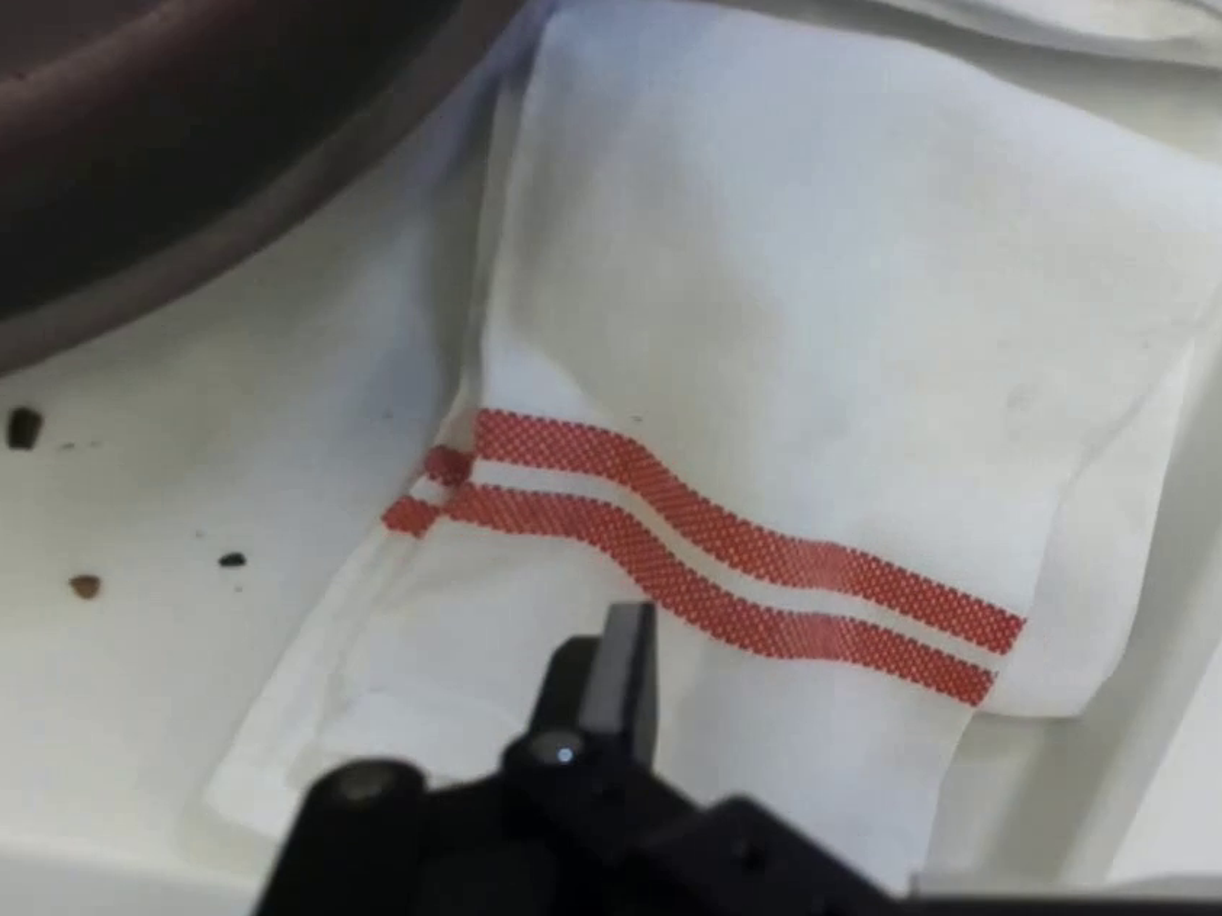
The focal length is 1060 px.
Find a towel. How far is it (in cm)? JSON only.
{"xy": [848, 270], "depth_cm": 20.3}
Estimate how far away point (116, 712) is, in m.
0.218
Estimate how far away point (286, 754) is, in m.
0.223
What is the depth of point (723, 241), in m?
0.198
